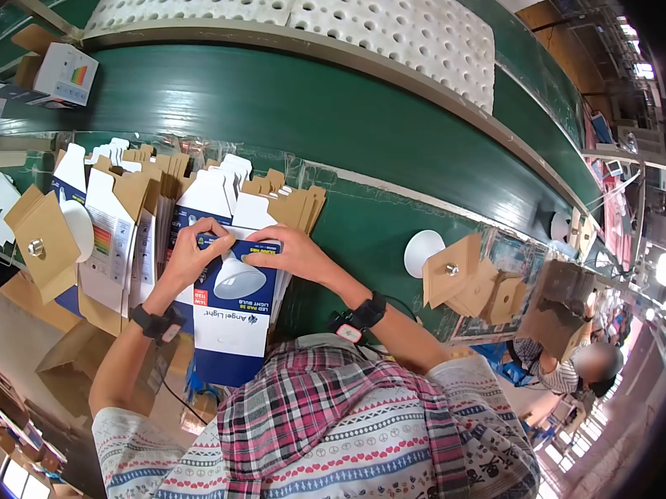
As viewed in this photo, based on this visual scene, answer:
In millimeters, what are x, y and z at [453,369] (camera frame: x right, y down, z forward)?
(166, 162, 291)

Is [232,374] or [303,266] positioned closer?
[303,266]

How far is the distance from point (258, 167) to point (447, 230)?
46.5 centimetres

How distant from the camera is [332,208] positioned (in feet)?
1.695

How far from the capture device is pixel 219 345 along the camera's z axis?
14.58 inches

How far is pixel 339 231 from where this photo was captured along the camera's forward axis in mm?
533

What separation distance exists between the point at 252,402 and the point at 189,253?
212 millimetres

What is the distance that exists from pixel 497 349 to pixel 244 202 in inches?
63.00

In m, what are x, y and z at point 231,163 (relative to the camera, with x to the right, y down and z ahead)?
(-0.186, -0.160, 0.428)

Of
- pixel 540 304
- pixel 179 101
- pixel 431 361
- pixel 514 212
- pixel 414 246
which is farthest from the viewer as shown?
pixel 540 304

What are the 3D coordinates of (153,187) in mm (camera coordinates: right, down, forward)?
(-286, -98, 328)

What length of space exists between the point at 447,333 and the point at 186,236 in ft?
2.406

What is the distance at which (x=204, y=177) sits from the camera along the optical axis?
1.342ft

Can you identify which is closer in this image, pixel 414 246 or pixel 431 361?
pixel 431 361

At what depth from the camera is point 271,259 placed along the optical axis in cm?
34.4

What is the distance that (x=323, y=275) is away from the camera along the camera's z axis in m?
0.362

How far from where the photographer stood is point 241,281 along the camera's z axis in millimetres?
355

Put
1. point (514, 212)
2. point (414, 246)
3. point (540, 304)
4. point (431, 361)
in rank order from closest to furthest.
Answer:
point (431, 361)
point (414, 246)
point (514, 212)
point (540, 304)

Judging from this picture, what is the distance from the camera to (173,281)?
0.996ft

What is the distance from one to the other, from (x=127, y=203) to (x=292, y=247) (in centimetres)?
28.2

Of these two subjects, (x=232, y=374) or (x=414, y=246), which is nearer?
(x=232, y=374)

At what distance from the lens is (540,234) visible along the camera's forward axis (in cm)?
74.1

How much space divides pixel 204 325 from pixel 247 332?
7.1 cm
